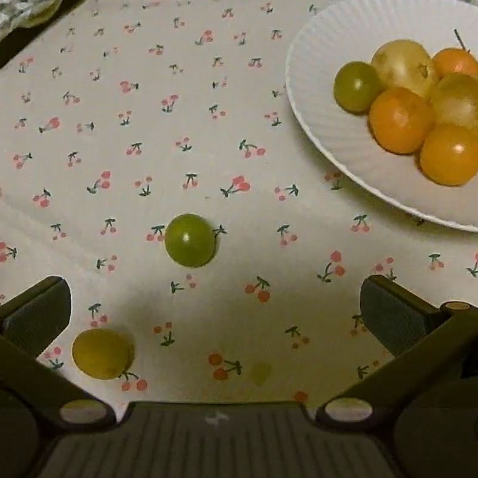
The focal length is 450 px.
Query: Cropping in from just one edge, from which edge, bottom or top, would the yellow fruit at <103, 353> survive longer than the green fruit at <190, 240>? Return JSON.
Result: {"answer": "top"}
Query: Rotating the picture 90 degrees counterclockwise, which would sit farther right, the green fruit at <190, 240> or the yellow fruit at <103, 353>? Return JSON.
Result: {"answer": "the yellow fruit"}
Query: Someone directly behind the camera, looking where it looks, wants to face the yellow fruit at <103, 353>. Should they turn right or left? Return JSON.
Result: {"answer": "left"}
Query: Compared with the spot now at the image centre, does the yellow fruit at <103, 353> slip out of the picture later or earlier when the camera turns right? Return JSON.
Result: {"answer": "earlier"}
